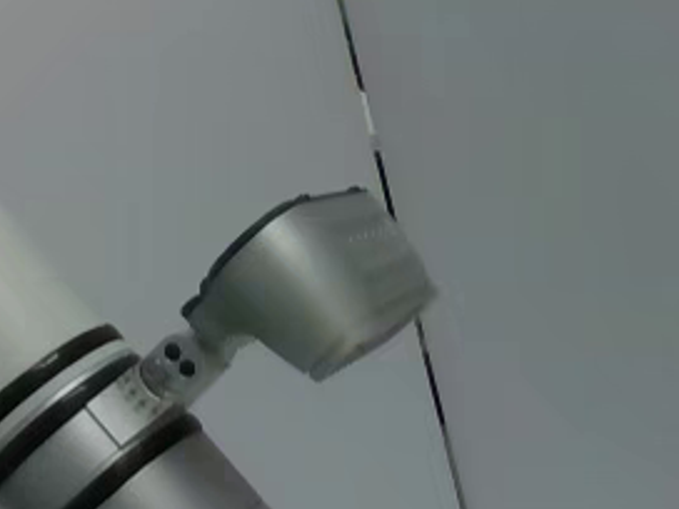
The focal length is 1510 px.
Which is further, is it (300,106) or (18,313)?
(300,106)

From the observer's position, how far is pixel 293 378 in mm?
1006

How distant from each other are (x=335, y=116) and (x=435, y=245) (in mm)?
114

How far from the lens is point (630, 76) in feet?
2.581

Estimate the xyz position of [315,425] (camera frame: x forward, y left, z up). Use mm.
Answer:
(1011, 16, -114)

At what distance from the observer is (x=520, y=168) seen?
2.933ft

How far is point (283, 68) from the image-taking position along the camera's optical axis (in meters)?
1.015

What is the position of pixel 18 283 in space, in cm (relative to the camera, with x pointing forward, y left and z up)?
(47.4, 9.8, -0.9)

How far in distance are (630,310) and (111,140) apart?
0.349 meters

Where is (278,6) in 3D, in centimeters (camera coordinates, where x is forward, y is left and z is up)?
(101.5, 4.1, 16.6)

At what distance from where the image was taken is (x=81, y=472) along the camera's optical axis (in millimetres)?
449

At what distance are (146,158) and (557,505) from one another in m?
0.342

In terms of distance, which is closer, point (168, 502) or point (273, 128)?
point (168, 502)

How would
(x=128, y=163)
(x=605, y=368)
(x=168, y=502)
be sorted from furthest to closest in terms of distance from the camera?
(x=128, y=163) > (x=605, y=368) > (x=168, y=502)

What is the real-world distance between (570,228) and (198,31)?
11.41 inches

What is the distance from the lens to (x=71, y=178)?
0.956 meters

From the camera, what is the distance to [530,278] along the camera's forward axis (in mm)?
911

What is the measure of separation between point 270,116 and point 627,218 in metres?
0.288

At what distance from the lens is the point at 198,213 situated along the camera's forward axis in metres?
0.986

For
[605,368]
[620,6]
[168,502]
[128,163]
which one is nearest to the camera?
[168,502]

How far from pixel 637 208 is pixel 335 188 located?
274 mm

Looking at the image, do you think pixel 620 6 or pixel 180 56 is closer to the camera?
pixel 620 6

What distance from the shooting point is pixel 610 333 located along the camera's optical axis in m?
0.855
